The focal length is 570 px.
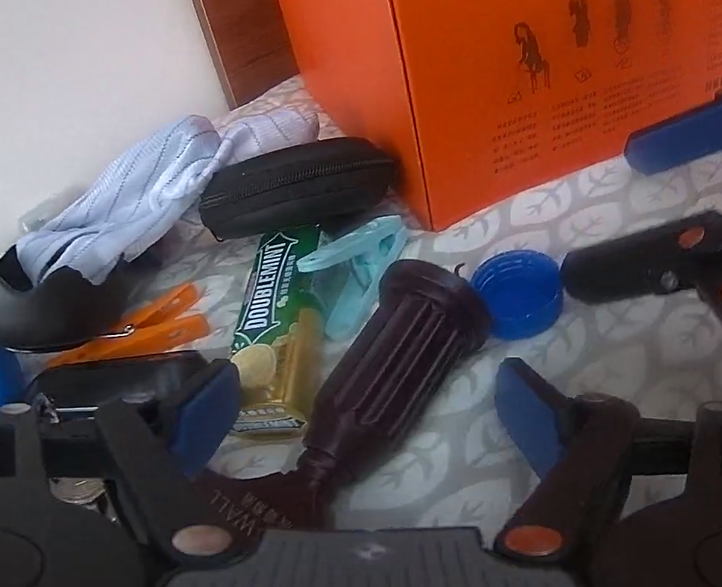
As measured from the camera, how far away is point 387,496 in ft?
0.42

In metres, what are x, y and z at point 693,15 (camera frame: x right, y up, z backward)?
(0.126, 0.102, -0.167)

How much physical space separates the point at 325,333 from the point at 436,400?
0.04 meters

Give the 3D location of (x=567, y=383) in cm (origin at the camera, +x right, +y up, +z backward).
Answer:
(5.4, -2.5, -14.2)

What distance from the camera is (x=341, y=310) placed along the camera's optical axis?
0.550 ft

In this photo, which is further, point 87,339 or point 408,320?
point 87,339

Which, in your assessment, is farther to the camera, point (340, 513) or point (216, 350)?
point (216, 350)

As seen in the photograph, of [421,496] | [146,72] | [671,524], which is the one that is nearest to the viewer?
[671,524]

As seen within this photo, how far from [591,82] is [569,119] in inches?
0.61

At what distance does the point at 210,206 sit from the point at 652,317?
142 mm

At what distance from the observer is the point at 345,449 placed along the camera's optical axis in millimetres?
124

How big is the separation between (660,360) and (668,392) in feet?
0.04

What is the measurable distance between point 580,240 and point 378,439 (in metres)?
0.10

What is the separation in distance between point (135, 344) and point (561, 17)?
170 mm

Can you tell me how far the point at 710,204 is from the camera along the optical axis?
17.7cm

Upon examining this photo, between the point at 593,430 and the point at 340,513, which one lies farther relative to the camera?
the point at 340,513

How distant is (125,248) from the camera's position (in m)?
0.18

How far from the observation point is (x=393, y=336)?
0.13m

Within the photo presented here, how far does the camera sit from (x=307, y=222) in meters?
0.18

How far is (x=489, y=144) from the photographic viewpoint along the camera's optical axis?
0.562ft

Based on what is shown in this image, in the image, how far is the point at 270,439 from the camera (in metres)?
0.14

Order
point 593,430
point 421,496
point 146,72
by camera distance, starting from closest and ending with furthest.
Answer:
point 593,430
point 421,496
point 146,72

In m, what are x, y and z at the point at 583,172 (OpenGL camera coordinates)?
(0.082, 0.043, -0.194)
